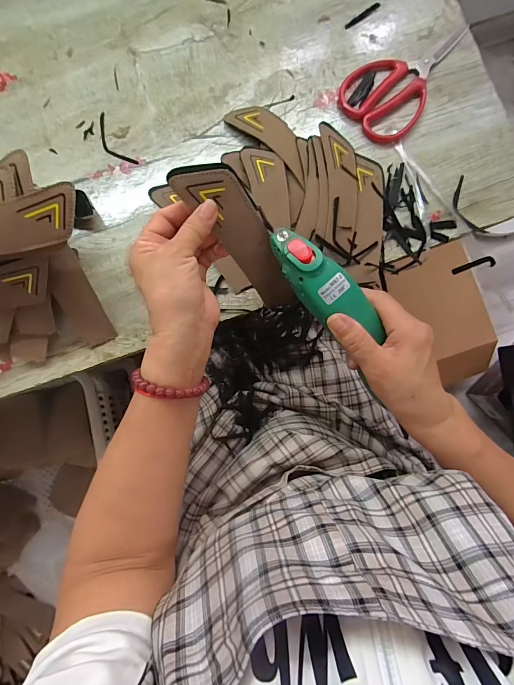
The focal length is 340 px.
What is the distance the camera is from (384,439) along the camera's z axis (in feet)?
1.39

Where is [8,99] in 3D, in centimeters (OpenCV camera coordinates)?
(-30.6, -29.9, 42.4)

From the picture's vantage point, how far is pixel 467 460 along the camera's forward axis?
0.924 feet

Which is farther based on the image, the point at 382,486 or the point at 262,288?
the point at 262,288

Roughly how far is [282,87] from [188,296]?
1.127ft

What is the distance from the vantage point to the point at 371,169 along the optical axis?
1.376 ft

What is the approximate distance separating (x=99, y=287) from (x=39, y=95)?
0.840 feet

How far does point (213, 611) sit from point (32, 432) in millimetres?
604

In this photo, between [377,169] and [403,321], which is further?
[377,169]

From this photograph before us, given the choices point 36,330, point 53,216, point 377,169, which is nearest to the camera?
point 53,216

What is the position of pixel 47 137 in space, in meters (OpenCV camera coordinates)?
(-0.255, -0.249, 0.419)

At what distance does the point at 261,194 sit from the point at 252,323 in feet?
0.49

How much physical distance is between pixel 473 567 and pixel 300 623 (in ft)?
0.33

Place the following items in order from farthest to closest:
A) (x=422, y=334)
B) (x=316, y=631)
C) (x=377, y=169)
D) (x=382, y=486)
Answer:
1. (x=377, y=169)
2. (x=422, y=334)
3. (x=382, y=486)
4. (x=316, y=631)

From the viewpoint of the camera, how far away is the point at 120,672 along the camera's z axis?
0.17 metres

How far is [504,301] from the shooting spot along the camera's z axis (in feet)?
3.23

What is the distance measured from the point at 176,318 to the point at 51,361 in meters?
0.23

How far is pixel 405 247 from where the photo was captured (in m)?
0.41

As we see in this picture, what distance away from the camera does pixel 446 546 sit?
206mm

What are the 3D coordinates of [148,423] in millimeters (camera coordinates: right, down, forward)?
(-84, 63, 267)

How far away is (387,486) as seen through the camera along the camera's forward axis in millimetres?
247

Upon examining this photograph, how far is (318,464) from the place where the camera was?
1.115ft
